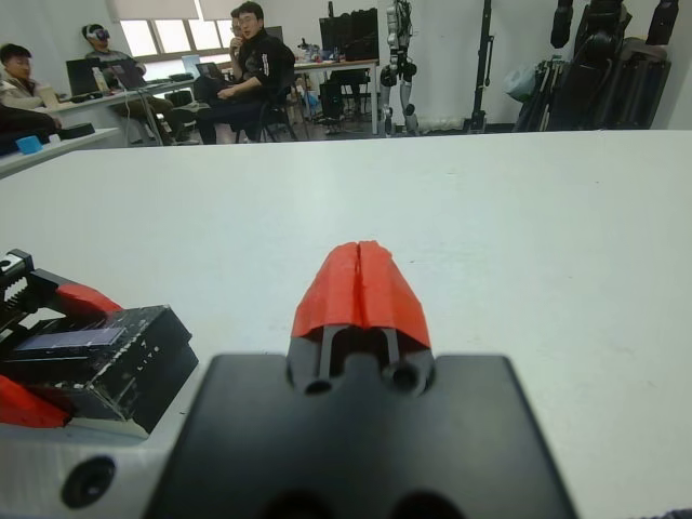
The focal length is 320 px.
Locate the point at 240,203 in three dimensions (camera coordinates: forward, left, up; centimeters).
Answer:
(40.2, 14.5, 9.5)

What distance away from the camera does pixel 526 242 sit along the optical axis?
275mm

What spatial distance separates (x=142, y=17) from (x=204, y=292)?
4.730 meters

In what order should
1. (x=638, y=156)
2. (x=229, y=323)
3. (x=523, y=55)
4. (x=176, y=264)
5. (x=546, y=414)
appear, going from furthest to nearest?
(x=523, y=55) > (x=638, y=156) > (x=176, y=264) > (x=229, y=323) > (x=546, y=414)

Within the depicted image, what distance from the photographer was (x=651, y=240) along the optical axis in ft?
0.860

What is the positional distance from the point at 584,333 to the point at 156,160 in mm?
746

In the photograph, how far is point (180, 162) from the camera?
0.605 m

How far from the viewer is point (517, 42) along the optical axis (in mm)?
2576

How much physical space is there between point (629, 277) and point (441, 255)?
13.1cm

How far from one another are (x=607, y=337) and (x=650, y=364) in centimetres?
2.3

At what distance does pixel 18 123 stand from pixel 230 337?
59.34 inches

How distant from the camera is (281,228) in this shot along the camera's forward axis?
0.334 metres

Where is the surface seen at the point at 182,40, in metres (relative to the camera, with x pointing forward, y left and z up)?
(3.856, 2.113, 2.902)

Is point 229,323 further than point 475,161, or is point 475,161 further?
point 475,161

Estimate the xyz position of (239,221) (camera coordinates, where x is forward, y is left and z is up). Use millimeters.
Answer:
(359, 130, 66)

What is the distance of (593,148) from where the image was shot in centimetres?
47.2

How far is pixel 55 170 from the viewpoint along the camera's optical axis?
65.8cm

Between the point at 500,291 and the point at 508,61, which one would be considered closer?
the point at 500,291

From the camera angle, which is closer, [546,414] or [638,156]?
[546,414]

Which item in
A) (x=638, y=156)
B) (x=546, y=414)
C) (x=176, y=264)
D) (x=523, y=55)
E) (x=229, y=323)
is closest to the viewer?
(x=546, y=414)

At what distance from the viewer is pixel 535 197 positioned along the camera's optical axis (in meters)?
0.347

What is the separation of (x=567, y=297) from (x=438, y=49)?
330.6cm

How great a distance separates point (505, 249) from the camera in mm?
269
